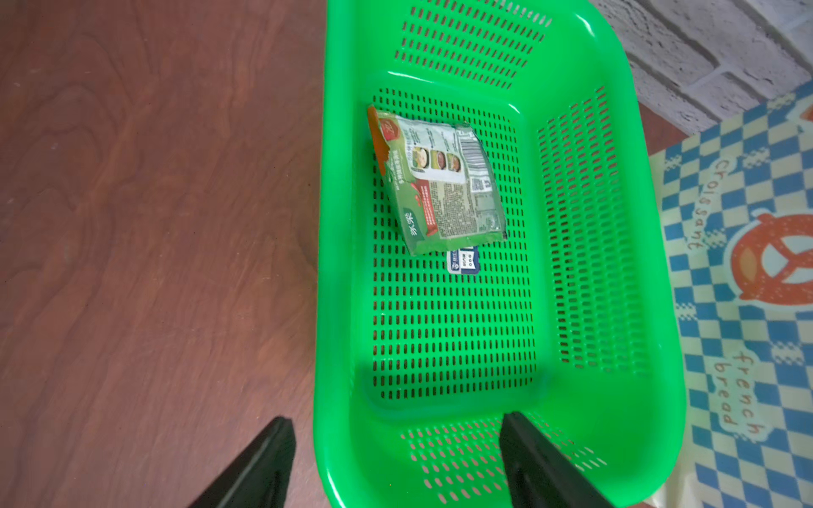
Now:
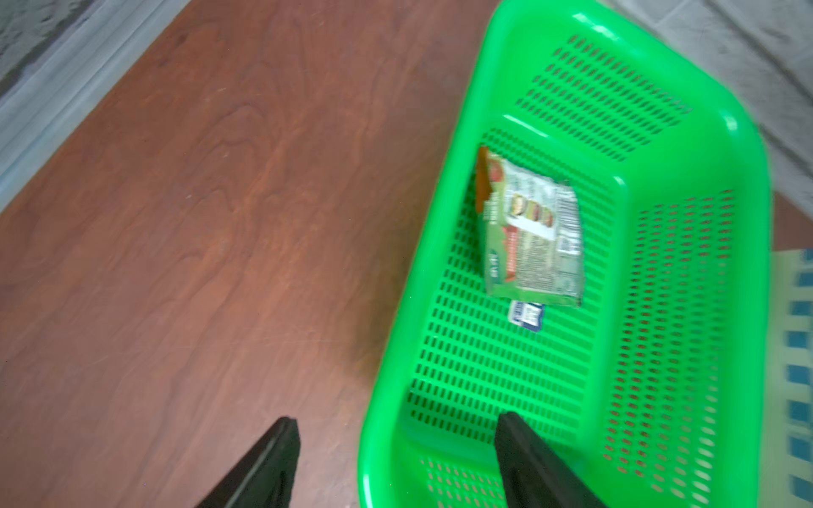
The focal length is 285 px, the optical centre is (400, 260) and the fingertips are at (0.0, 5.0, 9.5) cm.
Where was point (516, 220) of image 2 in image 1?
[423, 173]
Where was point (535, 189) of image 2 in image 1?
[434, 138]
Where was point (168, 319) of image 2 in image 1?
[6, 347]
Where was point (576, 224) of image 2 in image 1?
[482, 162]
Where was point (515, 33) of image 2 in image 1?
out of view
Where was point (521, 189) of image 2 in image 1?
[420, 141]
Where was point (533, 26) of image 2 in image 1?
out of view
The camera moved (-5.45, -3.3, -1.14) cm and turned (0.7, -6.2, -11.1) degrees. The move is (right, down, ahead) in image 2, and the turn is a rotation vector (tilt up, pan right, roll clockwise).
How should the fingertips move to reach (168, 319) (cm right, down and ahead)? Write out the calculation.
Same point in image 1: (6, 347)
Lens distortion: small
With the camera's turn undone = (6, 347) rotated by (-0.7, 6.2, 11.1) degrees = (76, 274)
Parallax in x = 76 - 168 = -92 px
Pixels from centre = 76 - 400 = -324 px
Depth = (focal length * move right - pixels from centre * move ahead) / parallax = (285 * (-5.45) - (-324) * (-1.14)) / (-92) = (-1553.25 - 369.36) / (-92) = -1922.61 / (-92) = 20.9 cm
Right of the camera: about -17.0 cm
Down from the camera: about 4.0 cm
From the fingertips = (right, down, depth) - fingertips = (-17.0, 4.0, 20.9) - (0.0, 5.0, 9.5) = (-17.0, -1.0, 11.4) cm
If I closed now, would that point be between the fingertips? no
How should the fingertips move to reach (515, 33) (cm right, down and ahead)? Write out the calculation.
Same point in image 1: out of view, so can't triangulate
Estimated depth: about 21.5 cm
Right of the camera: about 8.7 cm
Down from the camera: about -16.1 cm
From the fingertips = (right, down, depth) - fingertips = (8.7, -16.1, 21.5) - (0.0, 5.0, 9.5) = (8.7, -21.1, 12.0) cm
If I closed now, would that point be between the fingertips? no
